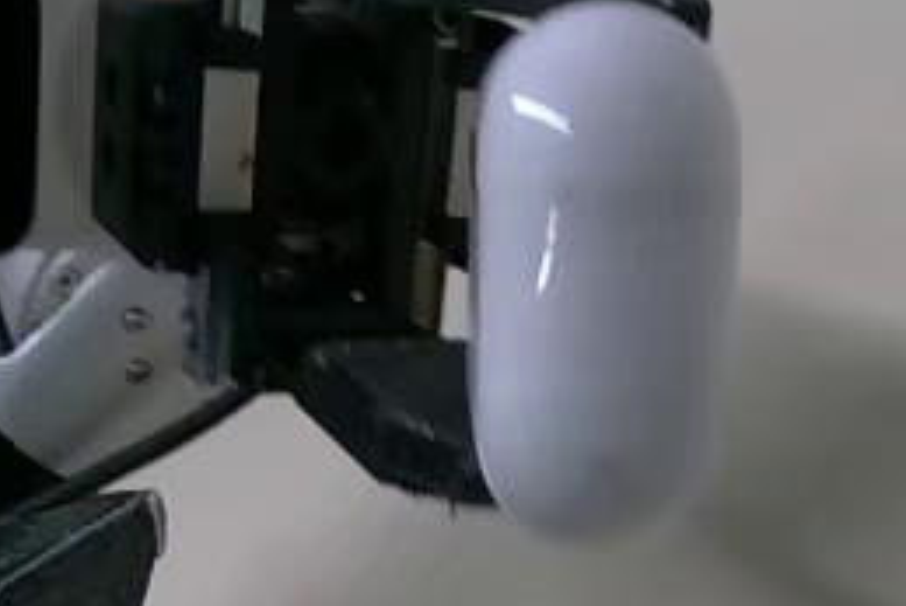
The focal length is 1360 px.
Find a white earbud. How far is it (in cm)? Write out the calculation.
Pixel: (606, 113)
Endpoints: (594, 534), (614, 2)
Size in pixels = √((614 − 594)² + (534 − 2)²) = 532 px
Real size ≈ 4.3 cm
Depth = focal length × real size ÷ size in pixels = 1360 × 4.3 ÷ 532 = 11.0 cm
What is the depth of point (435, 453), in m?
0.165
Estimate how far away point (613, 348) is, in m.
0.107
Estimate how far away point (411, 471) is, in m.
0.171
